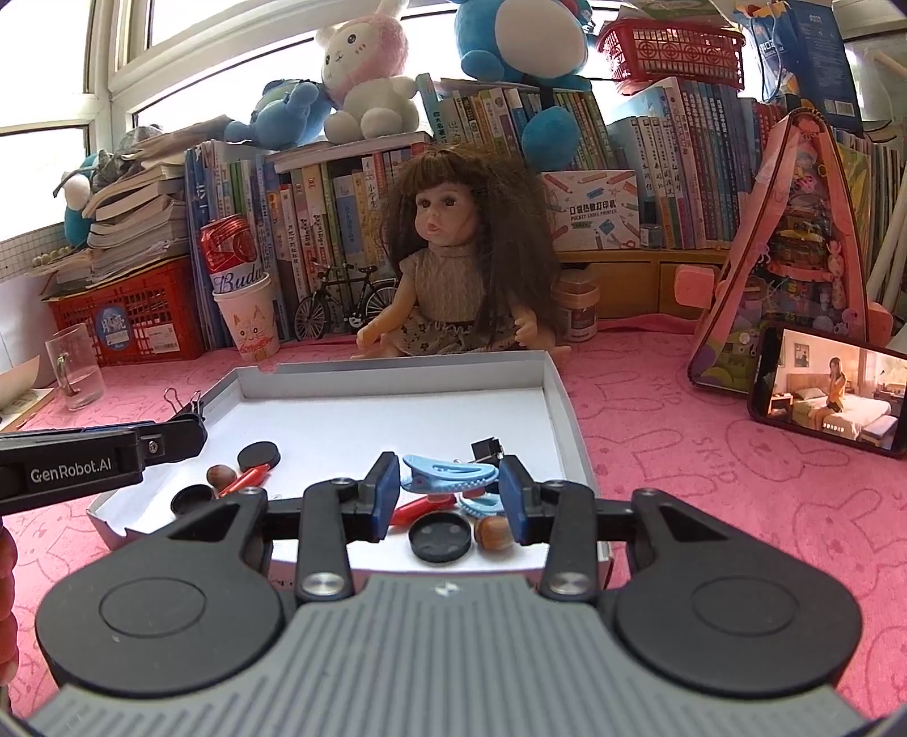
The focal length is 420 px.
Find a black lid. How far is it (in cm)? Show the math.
Location: (441, 537)
Edges: (409, 542), (471, 533)
Apparent size = √((471 − 409)² + (542 − 533)²) = 63 px
Actual size ≈ 3.3 cm
Depth = focal length × actual size / apparent size = 420 × 3.3 / 63 = 22.0 cm
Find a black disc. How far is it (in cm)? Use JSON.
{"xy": [259, 454], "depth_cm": 28.5}
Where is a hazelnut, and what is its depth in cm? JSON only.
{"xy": [495, 533], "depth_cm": 19.9}
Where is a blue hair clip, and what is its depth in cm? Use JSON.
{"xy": [448, 475], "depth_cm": 14.4}
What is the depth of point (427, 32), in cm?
52.9
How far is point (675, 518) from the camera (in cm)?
7.6
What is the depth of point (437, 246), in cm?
42.0
